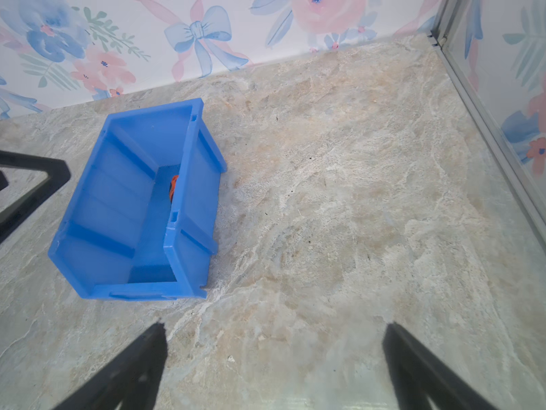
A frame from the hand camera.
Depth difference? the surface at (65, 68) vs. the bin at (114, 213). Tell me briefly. Roughly 212 mm farther from the camera.
